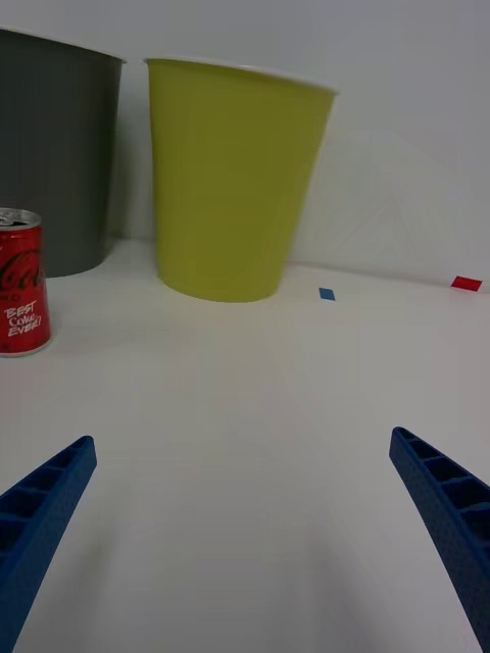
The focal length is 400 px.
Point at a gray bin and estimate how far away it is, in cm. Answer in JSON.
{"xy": [51, 153], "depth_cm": 38.5}
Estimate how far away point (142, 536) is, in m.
0.200
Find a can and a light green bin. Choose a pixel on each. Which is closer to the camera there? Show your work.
Can: pixel (20, 284), depth ≈ 28.5 cm
Light green bin: pixel (236, 184), depth ≈ 39.3 cm
Comparison: 28.5 < 39.3
Closer to the camera: can
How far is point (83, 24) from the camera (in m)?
0.474
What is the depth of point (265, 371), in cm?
34.7
